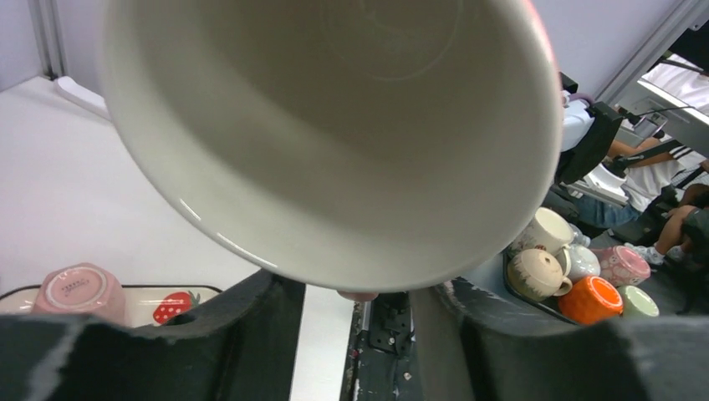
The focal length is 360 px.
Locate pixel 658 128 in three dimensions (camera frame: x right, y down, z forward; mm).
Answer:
(689, -170, 826)

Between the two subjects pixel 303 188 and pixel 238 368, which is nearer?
pixel 238 368

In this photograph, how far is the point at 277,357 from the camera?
0.087 metres

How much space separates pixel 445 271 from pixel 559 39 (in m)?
0.694

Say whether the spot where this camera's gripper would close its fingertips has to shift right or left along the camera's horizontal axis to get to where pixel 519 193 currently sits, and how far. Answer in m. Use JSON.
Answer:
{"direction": "right", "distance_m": 0.030}

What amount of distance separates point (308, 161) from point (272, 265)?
0.035 metres

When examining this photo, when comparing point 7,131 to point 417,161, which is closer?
point 417,161

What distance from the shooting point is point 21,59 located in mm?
669

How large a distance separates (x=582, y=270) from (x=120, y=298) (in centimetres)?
81.8

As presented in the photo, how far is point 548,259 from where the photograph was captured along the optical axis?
2.371 feet

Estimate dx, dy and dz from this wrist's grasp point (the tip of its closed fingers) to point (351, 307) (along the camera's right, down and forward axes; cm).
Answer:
(-1.2, 15.3, 43.5)

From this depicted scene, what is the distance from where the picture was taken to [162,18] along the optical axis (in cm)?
7.4

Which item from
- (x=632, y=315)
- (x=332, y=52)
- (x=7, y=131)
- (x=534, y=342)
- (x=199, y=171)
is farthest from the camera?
(x=632, y=315)

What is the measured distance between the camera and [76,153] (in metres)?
0.596

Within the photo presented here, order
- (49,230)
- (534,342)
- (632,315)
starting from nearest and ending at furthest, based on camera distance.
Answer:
(534,342) < (49,230) < (632,315)

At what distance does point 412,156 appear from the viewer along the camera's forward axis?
10.5cm

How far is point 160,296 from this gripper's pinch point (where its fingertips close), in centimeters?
43.6

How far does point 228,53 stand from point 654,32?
76.2 cm

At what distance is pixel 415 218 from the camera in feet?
0.303

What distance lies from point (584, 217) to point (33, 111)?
162.4 cm

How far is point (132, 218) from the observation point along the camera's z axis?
0.549 m

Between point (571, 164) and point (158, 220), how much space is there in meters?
0.597

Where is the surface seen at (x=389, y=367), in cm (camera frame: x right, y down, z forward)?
(4.3, 24.4, 53.1)

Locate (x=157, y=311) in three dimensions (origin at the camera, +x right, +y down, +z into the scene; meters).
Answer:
(-0.264, 0.143, 0.467)

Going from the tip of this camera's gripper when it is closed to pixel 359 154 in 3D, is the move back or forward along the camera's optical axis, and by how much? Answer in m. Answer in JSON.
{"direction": "back", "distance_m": 0.037}

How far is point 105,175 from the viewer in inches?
23.10

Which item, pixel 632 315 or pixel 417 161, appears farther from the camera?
pixel 632 315
